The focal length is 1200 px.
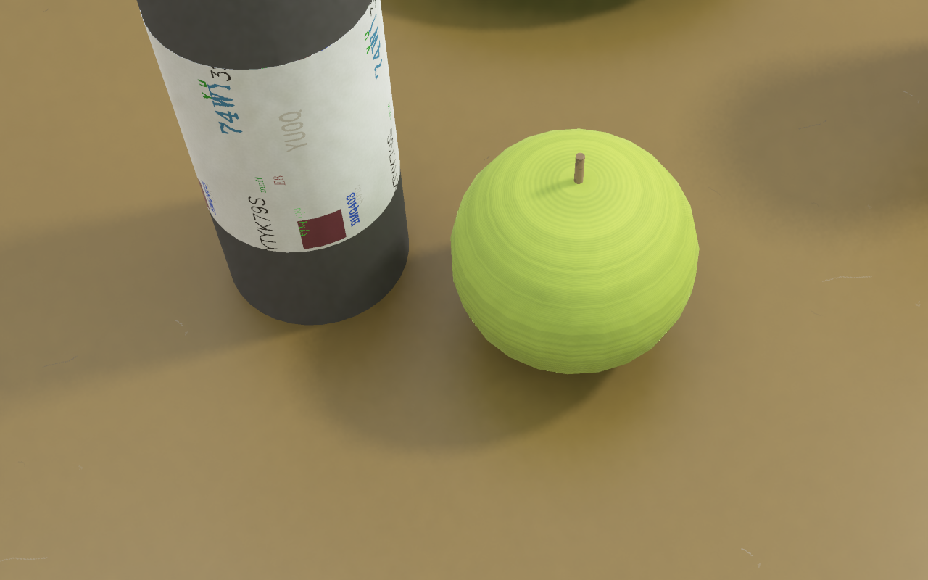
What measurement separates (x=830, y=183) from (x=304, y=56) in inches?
7.97

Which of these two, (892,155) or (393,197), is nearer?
(393,197)

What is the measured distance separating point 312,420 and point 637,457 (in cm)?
9.8

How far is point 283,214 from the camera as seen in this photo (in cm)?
33.4

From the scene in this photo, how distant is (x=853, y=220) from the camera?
1.307 feet

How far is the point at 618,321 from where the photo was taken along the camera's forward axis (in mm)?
326

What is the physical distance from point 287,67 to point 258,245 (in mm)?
75

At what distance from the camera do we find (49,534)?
0.346 m

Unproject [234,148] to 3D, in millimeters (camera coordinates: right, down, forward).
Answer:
(-60, -37, 313)

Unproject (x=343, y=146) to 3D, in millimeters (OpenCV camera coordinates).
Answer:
(-32, -38, 320)

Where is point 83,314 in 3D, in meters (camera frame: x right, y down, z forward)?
(-0.123, 0.008, 0.388)

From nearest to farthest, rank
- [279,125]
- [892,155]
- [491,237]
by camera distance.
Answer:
[279,125], [491,237], [892,155]

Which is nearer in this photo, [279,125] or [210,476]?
[279,125]

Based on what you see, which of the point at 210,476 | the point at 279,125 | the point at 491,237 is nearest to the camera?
the point at 279,125

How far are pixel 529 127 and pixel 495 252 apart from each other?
0.110 m

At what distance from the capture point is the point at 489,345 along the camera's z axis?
1.234 feet

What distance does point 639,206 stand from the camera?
0.325 m

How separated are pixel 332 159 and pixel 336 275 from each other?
52mm

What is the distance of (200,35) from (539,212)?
100mm

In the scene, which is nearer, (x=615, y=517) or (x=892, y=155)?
(x=615, y=517)

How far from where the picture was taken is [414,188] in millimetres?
412

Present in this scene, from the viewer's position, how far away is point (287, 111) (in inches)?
11.82

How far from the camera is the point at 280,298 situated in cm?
37.2
